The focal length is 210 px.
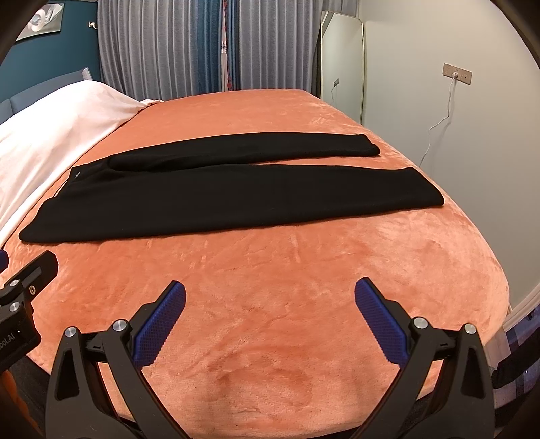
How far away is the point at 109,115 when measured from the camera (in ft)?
2.632

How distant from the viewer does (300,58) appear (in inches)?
64.25

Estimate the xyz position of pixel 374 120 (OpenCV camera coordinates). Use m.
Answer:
(1.091, -1.035, 1.749)

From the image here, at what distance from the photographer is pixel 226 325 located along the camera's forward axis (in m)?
0.182

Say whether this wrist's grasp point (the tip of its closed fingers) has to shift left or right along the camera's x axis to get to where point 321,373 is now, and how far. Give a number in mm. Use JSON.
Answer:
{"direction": "right", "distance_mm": 46}

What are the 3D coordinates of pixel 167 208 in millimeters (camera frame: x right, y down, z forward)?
(-162, -20, 305)

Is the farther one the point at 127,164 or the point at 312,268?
the point at 127,164

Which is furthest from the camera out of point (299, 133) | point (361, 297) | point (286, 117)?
point (286, 117)

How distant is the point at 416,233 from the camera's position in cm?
27.0

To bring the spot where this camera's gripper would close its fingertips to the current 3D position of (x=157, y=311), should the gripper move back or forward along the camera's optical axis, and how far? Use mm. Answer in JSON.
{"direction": "back", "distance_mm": 52}

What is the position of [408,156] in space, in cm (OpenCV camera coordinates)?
(113.7, -52.0, 133.8)

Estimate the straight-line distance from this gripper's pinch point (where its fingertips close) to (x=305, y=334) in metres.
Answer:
0.092

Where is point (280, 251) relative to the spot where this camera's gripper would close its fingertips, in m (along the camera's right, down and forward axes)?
(0.014, 0.001, 0.126)

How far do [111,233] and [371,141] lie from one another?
680 millimetres

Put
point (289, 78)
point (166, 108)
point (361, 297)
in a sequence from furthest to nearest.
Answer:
1. point (289, 78)
2. point (166, 108)
3. point (361, 297)

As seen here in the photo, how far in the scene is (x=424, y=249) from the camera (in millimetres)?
246

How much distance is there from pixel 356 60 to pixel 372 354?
2.754 metres

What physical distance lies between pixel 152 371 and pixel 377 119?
2.289 metres

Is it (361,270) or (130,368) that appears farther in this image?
(361,270)

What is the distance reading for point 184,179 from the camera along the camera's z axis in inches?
14.24

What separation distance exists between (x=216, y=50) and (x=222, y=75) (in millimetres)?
294

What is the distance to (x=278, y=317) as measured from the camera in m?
0.190

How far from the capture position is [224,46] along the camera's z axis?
1.482 meters

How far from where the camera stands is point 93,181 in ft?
1.200

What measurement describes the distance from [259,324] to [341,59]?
3.094 m

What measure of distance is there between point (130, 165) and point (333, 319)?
492 mm

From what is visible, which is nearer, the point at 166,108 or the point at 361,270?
the point at 361,270
